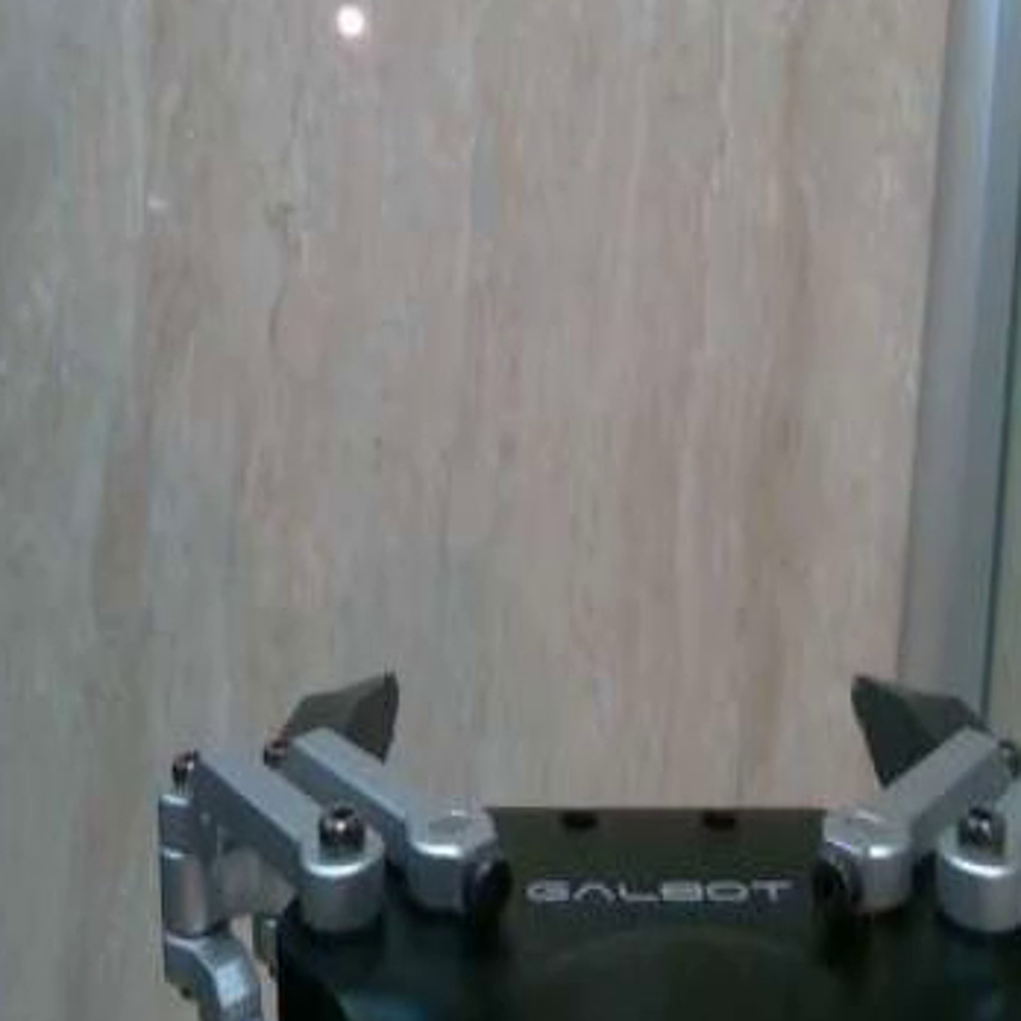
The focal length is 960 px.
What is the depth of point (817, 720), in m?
0.53
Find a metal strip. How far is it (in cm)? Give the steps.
Position in the image: (984, 136)
Edges: (937, 182), (1019, 188)
Span in pixels = √((1019 - 937)² + (188 - 182)²) = 82 px
Real span ≈ 4.2 cm
Depth = focal length × real span / span in pixels = 960 × 4.2 / 82 = 49.2 cm
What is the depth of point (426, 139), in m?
0.48
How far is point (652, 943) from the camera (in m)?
0.12
